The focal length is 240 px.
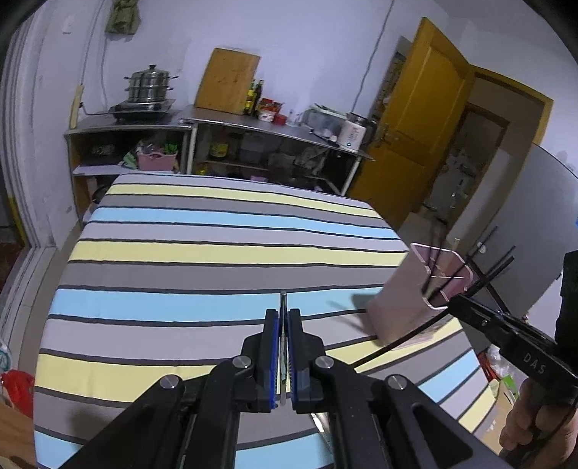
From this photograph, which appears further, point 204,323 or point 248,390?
point 204,323

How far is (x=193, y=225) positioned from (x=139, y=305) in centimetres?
19.2

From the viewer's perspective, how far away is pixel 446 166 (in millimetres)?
2995

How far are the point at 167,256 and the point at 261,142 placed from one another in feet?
4.455

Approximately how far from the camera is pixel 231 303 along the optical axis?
30.3cm

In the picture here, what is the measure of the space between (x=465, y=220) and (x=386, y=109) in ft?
6.882

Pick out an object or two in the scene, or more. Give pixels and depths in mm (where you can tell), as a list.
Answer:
- striped tablecloth (219, 255): 368 mm
- thin metal utensil (282, 305)

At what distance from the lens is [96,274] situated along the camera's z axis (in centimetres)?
25.1

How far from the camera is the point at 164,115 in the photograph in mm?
1038

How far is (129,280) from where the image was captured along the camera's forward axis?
269mm

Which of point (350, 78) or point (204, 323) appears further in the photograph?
point (350, 78)

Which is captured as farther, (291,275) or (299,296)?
(291,275)

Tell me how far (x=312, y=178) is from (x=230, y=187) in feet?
3.854

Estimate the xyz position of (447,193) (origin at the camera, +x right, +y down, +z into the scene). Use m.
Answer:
(2.694, -0.754, 3.285)

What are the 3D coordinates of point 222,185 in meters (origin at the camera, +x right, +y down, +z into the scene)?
(-0.165, -0.122, 0.558)

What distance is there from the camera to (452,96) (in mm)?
1312

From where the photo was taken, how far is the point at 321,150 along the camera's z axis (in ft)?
5.073

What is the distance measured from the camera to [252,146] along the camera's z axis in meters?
1.504
